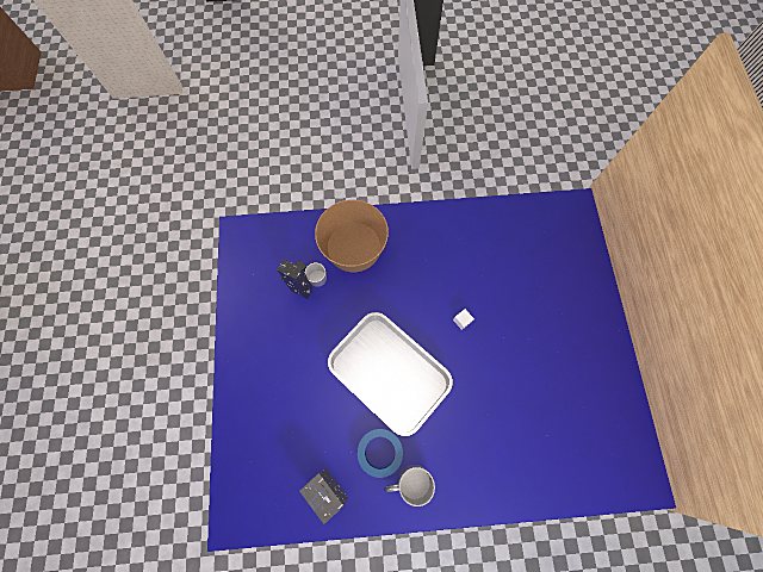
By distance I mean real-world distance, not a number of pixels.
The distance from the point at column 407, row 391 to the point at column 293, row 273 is 436 millimetres.
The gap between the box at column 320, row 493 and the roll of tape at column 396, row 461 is 74 millimetres.
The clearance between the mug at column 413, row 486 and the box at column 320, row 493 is 93 millimetres.
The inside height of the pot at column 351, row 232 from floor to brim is 100 millimetres.
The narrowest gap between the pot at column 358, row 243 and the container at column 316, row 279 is 24 millimetres.
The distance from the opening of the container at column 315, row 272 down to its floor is 48 millimetres.
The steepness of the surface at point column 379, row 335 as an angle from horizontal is 0 deg.
